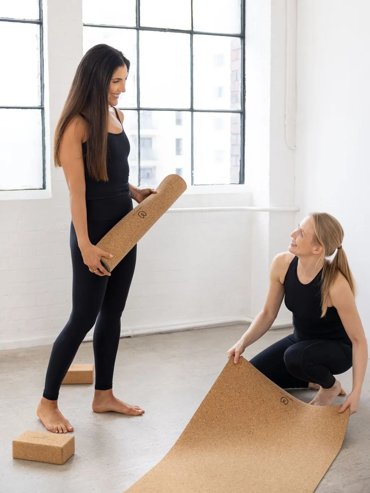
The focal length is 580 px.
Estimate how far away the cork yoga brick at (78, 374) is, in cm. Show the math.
Opposite edges: (63, 379), (94, 378)
Real size ≈ 15.8 cm
Apparent size = √((94 − 63)² + (379 − 378)²) = 31 px
Depth = focal length × real size / apparent size = 580 × 15.8 / 31 = 295.6 cm
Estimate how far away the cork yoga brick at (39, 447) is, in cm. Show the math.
Opposite edges: (12, 443), (74, 451)
Real size ≈ 23.6 cm
Apparent size = √((74 − 12)² + (451 − 443)²) = 63 px
Depth = focal length × real size / apparent size = 580 × 23.6 / 63 = 217.3 cm
